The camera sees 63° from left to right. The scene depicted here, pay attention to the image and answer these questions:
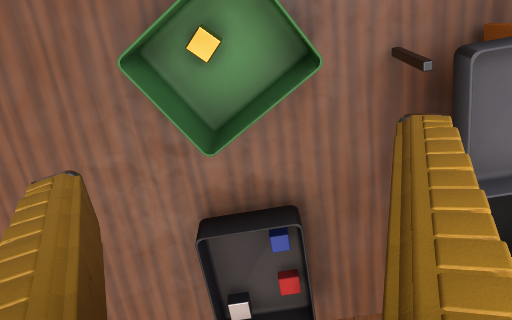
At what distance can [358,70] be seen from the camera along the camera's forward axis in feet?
1.547

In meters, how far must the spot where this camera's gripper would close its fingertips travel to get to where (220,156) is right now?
0.342

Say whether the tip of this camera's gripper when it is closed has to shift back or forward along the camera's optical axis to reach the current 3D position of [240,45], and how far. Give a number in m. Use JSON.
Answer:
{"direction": "forward", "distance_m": 0.287}

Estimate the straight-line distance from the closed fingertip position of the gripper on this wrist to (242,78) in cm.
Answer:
31.6

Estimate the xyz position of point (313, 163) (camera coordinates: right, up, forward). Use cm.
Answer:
(7.1, -0.4, 51.5)

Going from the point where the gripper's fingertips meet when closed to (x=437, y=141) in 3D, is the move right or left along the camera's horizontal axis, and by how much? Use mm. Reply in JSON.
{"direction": "right", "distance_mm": 61}

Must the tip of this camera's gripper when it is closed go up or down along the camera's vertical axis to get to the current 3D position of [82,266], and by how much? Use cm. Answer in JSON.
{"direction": "down", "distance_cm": 2.2}

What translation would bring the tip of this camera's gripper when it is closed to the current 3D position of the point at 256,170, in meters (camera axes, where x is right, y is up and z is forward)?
(0.006, -0.007, 0.348)

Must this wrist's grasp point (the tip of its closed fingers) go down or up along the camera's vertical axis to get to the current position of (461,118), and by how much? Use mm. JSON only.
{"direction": "up", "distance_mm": 43}

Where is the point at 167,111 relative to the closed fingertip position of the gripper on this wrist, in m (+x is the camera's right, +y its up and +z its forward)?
(-0.081, 0.053, 0.241)

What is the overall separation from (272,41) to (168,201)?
235 mm

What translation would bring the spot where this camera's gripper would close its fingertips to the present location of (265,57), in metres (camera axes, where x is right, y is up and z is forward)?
(0.016, 0.119, 0.292)

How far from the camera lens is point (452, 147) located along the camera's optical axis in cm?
12.3

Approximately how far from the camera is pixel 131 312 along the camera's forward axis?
1.965 feet

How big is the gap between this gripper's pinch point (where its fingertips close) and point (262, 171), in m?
0.350

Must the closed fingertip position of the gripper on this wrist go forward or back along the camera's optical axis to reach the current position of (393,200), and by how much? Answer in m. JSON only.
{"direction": "back", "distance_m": 0.061}

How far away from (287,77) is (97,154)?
0.807ft

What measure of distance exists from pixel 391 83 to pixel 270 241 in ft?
0.778

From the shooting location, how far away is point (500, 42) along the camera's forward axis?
1.144 ft

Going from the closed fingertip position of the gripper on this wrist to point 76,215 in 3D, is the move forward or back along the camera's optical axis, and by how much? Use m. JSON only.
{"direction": "back", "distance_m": 0.039}
